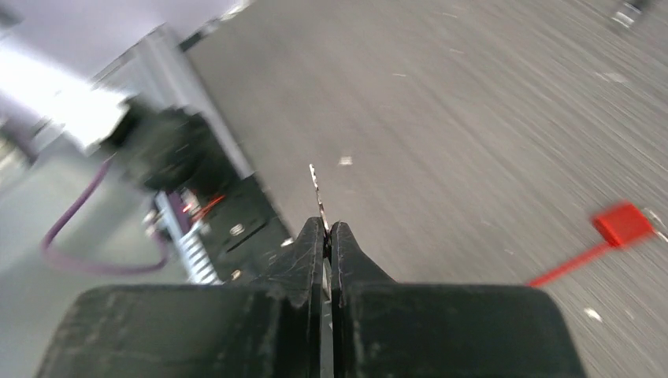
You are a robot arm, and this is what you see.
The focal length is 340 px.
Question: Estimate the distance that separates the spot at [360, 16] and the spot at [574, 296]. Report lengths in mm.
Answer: About 413 mm

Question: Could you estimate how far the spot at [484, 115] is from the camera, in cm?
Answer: About 37.8 cm

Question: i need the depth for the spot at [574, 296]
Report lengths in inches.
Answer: About 12.0 in

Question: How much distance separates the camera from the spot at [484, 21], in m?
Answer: About 0.413 m

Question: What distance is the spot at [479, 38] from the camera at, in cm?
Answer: About 40.8 cm

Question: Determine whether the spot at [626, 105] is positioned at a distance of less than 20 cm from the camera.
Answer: No

